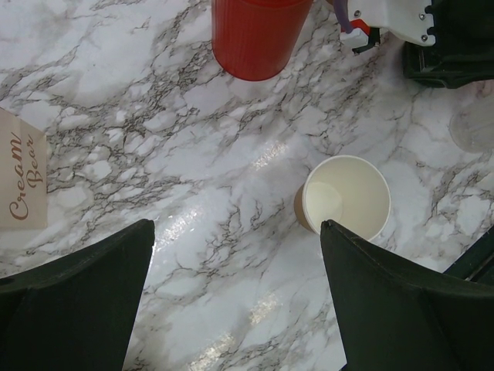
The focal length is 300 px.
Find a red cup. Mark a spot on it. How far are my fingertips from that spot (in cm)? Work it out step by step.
Where the fingertips would meet: at (236, 227), depth ≈ 14.9 cm
Red cup: at (256, 32), depth ≈ 29.7 cm
Forward = object depth − fingertip depth = 29.7 − 14.9 = 14.8 cm
Right of the fingertips ≈ 1.4 cm
Down from the fingertips ≈ -17.3 cm
Total distance = √(forward² + right² + down²) = √(14.8² + 1.4² + (-17.3)²) = 22.8 cm
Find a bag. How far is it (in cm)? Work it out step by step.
Location: (23, 143)
Edges: (23, 121), (23, 228)
Apparent size = 228 − 121 = 107 px
Actual size ≈ 11.1 cm
Depth = focal length × actual size / apparent size = 300 × 11.1 / 107 = 31.1 cm
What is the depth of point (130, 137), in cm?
36.4
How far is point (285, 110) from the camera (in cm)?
38.9
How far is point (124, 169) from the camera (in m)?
0.358
